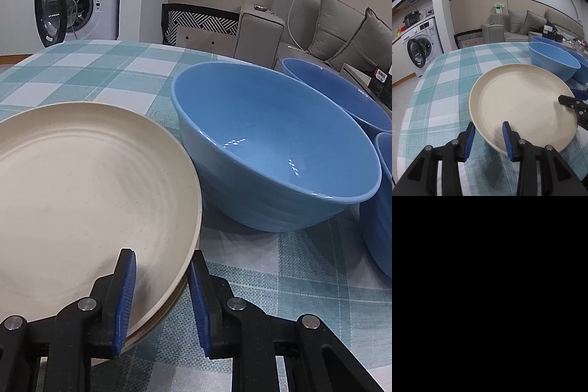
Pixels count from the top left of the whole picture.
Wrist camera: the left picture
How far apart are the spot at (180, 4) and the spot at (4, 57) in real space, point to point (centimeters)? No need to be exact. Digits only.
146
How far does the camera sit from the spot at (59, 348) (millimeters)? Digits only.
49
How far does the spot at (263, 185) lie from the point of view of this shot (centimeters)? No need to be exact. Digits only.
11
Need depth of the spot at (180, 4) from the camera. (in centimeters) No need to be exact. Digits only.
135
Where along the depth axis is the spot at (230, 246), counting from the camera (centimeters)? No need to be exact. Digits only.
18
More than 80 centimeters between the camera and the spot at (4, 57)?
yes
